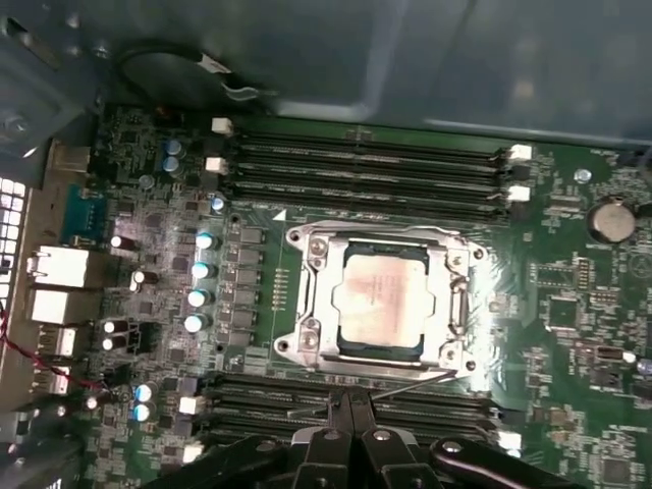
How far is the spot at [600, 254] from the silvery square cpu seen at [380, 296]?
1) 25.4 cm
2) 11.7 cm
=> 2) 11.7 cm
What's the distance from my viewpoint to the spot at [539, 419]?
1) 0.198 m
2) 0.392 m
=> 1) 0.198 m
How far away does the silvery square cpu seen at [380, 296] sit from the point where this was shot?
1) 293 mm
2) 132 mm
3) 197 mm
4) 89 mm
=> 3) 197 mm
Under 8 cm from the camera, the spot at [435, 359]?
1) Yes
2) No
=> 2) No
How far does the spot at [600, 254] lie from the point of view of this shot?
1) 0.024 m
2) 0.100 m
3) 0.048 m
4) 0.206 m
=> 4) 0.206 m
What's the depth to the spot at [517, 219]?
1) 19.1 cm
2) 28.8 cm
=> 1) 19.1 cm
